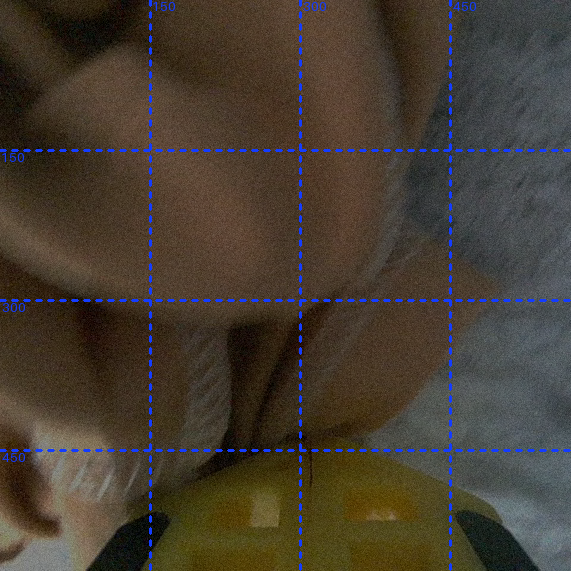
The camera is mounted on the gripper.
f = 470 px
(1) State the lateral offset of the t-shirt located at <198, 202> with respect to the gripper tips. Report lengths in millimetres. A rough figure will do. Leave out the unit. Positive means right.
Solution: -14
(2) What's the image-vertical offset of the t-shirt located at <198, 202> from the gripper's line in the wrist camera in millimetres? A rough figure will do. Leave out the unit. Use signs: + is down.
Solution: -57
